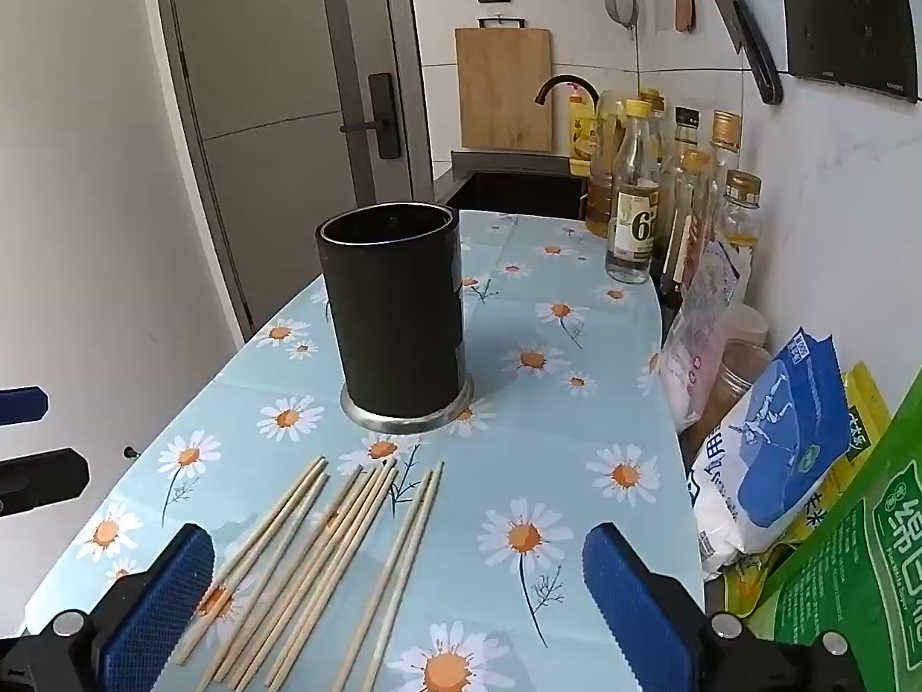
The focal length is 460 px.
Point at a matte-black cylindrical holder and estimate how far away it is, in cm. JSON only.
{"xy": [389, 260], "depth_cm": 28.5}
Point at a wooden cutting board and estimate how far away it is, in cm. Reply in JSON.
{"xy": [504, 65], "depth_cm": 93.4}
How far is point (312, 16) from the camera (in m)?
0.990
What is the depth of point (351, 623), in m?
0.257
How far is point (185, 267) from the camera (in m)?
1.635
